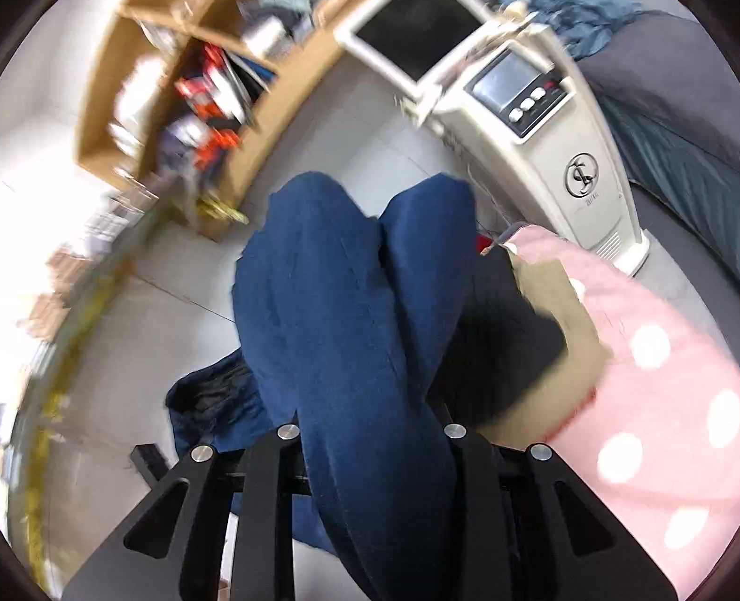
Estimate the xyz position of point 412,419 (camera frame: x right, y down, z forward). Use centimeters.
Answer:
(1.2, 3.3, 7.5)

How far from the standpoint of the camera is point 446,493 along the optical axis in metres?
0.064

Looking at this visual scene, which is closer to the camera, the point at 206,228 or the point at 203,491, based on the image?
the point at 203,491

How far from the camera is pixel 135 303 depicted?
0.754m

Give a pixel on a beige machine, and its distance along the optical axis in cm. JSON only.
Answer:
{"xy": [549, 137], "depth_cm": 54.5}

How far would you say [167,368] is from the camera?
77.1 cm

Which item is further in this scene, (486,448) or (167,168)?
(167,168)

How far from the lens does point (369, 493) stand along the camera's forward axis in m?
0.063

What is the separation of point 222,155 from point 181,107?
0.272 meters

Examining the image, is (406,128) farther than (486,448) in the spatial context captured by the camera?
Yes

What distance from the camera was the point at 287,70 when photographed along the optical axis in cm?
68.6

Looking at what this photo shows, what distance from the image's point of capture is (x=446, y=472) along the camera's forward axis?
67 millimetres

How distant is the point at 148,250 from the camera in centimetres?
84.2

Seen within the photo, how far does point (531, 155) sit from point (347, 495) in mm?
776

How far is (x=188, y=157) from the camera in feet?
2.726

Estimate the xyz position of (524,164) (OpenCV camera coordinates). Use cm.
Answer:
(38.3, -33.8, 58.9)

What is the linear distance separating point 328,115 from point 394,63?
36.7 cm

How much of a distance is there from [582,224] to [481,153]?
0.412m
